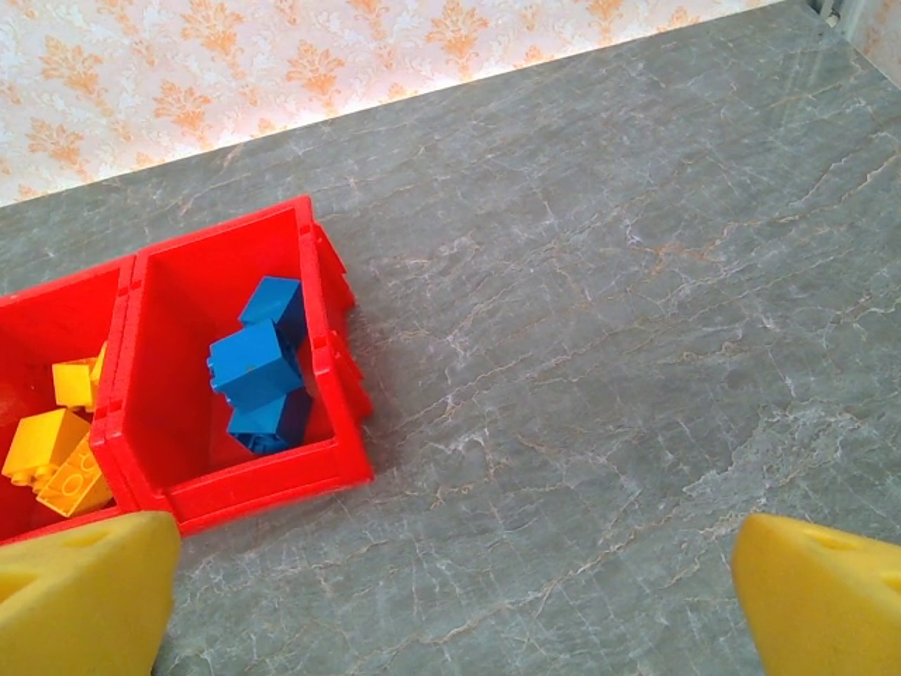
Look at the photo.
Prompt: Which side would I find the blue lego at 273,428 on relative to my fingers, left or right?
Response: Left

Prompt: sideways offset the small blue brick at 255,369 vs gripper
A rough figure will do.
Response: 11 cm left

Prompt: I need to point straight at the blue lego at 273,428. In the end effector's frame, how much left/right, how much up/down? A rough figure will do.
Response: 10 cm left / 11 cm down

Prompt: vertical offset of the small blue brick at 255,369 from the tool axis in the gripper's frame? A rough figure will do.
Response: 8 cm down

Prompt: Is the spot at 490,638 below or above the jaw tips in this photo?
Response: Below

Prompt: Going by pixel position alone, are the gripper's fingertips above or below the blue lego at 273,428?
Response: Below

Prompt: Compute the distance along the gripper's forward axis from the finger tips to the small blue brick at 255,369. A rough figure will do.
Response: 19 cm

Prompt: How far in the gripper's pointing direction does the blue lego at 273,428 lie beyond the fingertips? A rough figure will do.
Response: 19 cm

